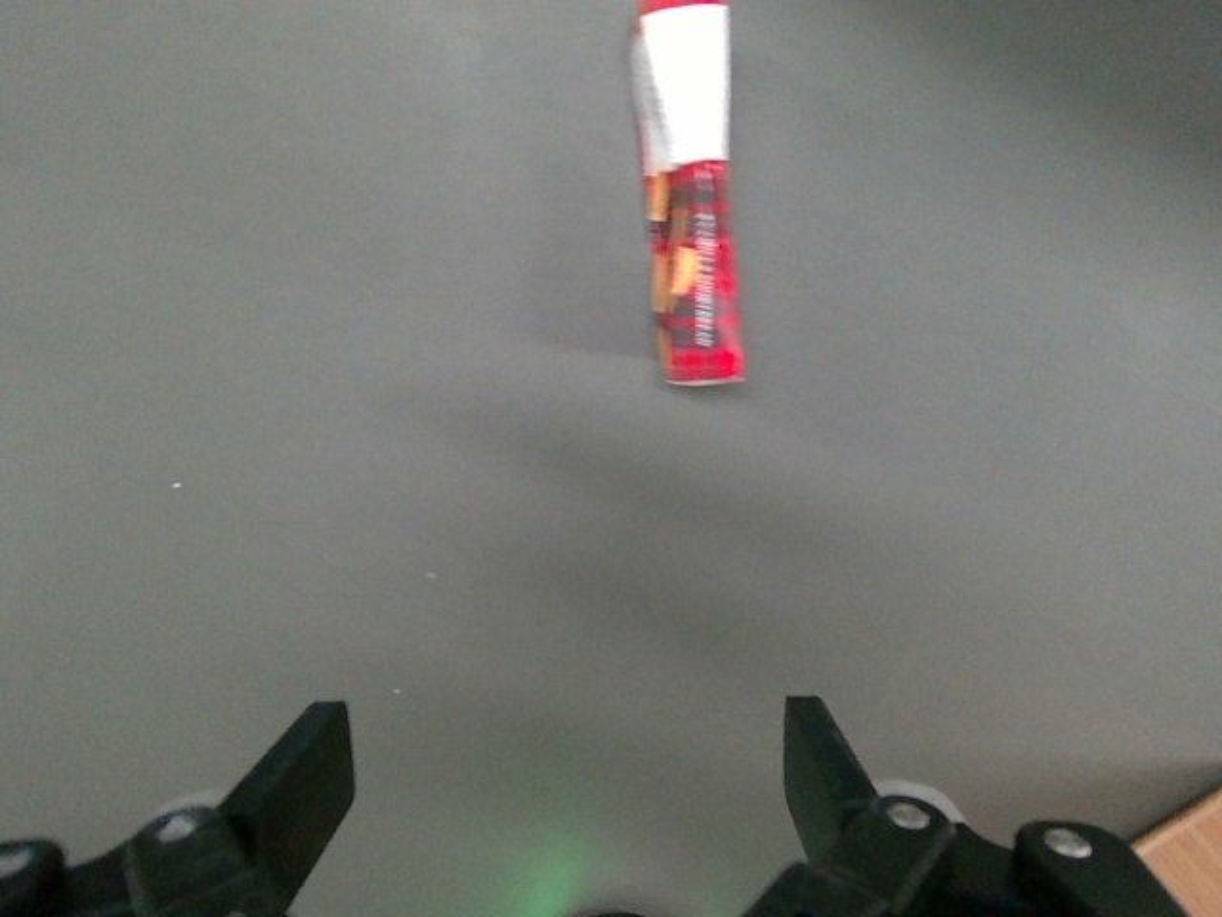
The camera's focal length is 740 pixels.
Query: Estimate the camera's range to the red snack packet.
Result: 37.9 cm
